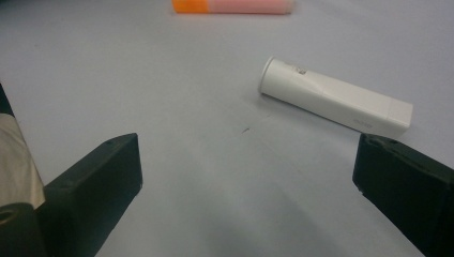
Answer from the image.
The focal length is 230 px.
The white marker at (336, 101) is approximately 24 millimetres in width.
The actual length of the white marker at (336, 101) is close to 87 millimetres.
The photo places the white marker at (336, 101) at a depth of 137 millimetres.
